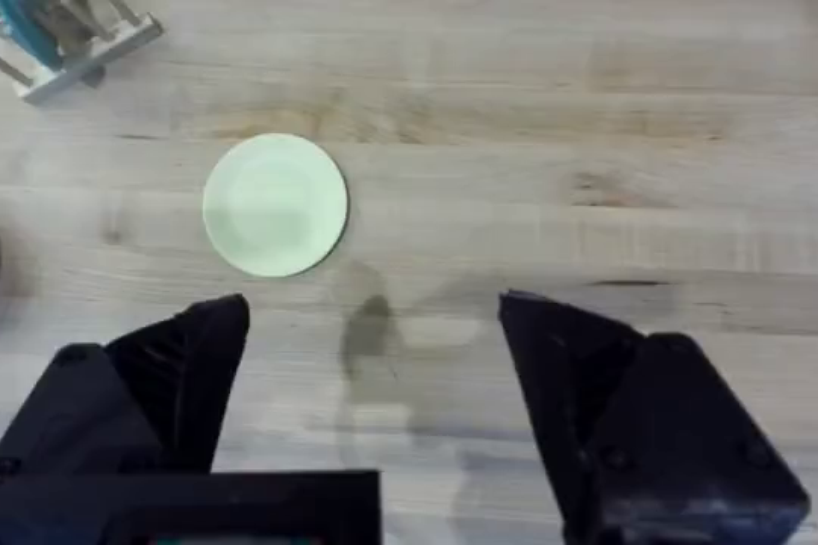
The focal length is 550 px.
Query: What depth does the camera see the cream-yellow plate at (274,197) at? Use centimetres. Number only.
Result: 43.6
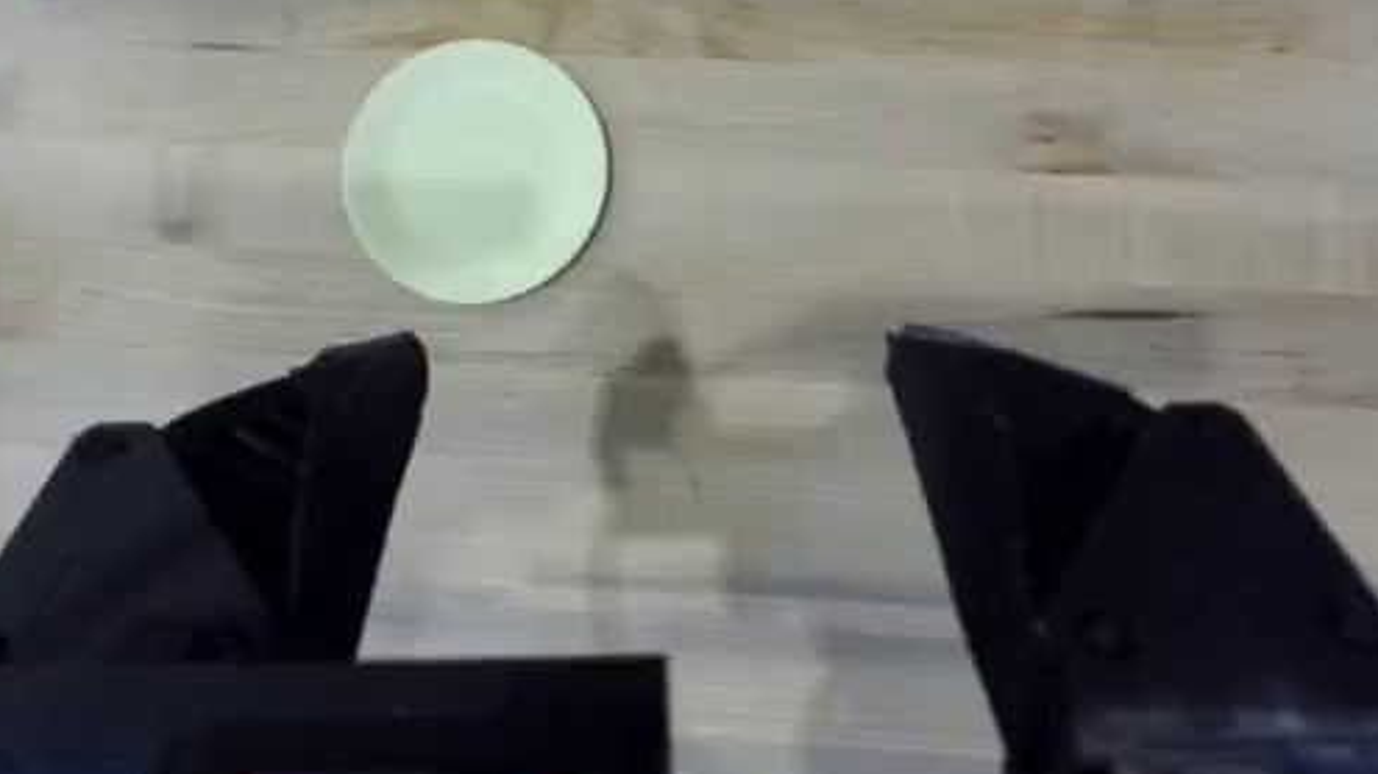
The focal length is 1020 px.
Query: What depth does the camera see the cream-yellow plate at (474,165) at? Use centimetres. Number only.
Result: 43.6
